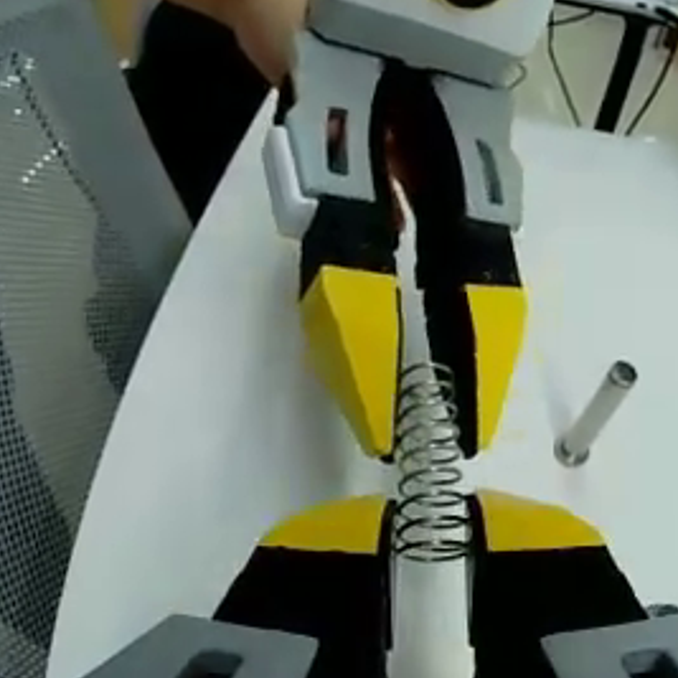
Can the hand, opened 30 millimetres, get around the spring? (Y/N) Y.
depth from camera for the spring
Give it in mm. Use a full sentence. The camera is separated from the spring by 120 millimetres.
